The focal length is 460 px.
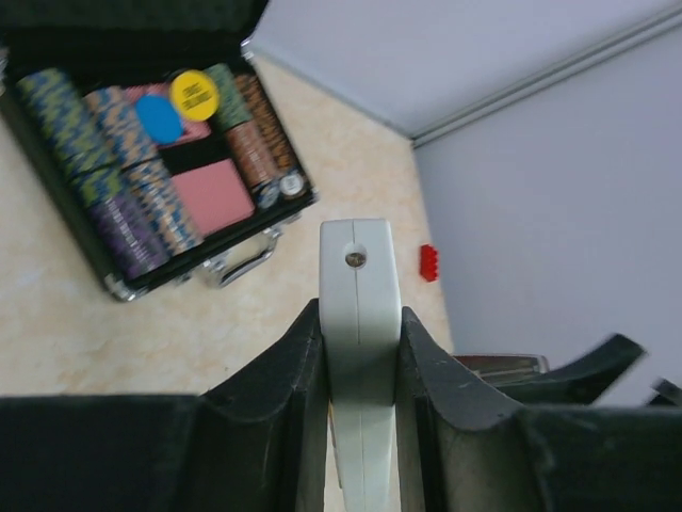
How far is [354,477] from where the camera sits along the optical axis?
0.156m

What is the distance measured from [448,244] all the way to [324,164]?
0.381 meters

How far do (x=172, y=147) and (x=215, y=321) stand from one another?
18.3cm

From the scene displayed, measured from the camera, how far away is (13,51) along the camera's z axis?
0.359 meters

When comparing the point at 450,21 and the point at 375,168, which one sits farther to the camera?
the point at 375,168

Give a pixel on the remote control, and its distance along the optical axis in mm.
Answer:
(360, 280), 118 mm

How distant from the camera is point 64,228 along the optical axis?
39.2 centimetres

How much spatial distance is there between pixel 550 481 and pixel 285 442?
0.041m

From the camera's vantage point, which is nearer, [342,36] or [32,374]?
[32,374]

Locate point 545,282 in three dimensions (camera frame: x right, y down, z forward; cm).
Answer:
(37.6, 4.8, 83.1)

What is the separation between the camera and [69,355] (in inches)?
14.52

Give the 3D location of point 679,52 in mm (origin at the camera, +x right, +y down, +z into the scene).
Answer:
(553, -332, 721)

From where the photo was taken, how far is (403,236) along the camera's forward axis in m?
0.835

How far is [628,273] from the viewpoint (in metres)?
0.744

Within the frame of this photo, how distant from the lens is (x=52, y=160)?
37.0cm

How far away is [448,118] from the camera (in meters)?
0.968

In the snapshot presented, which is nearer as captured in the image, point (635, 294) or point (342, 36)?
point (342, 36)

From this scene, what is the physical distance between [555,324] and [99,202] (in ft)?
2.450
